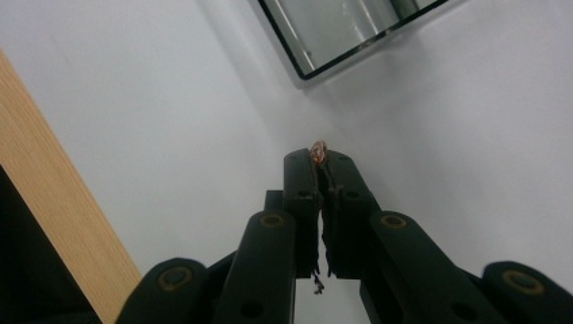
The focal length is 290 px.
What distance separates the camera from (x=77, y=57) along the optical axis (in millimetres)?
146

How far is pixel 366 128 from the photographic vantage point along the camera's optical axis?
154 mm

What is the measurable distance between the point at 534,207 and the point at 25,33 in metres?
0.282

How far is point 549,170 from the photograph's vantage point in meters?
0.160

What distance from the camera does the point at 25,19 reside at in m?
0.143

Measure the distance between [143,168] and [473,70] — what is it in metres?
0.180

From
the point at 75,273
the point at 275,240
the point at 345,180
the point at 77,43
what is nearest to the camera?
the point at 275,240

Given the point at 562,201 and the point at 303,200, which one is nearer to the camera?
the point at 303,200

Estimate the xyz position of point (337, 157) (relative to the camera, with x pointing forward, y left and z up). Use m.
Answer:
(0.111, -0.020, 0.002)

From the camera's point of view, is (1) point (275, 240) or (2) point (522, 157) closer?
(1) point (275, 240)

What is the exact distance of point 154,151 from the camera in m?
0.152

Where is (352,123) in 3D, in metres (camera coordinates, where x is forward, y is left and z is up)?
(0.153, -0.035, 0.020)

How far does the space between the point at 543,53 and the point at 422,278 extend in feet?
0.547

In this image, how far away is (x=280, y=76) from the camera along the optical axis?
0.490 feet

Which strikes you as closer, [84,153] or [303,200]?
[303,200]

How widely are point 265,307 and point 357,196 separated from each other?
0.042 metres

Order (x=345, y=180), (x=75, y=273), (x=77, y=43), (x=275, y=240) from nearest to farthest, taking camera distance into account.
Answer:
1. (x=275, y=240)
2. (x=345, y=180)
3. (x=77, y=43)
4. (x=75, y=273)

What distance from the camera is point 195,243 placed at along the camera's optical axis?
159mm

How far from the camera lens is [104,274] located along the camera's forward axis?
168mm

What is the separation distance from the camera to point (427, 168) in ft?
0.517

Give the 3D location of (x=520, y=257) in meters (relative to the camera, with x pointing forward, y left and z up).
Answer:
(0.166, -0.135, -0.054)

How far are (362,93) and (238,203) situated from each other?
0.285 feet

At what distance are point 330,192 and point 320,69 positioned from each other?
83 millimetres
